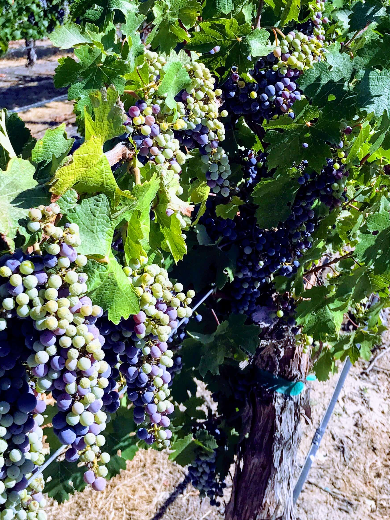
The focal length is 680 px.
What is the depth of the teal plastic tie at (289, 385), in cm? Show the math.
Opposite edges: (256, 372), (316, 379)
True size ~ 8.7 cm
Apparent size = sqrt((316 - 256)**2 + (379 - 372)**2) = 60 px
Distance = focal length * true size / apparent size = 680 * 8.7 / 60 = 98.6 cm
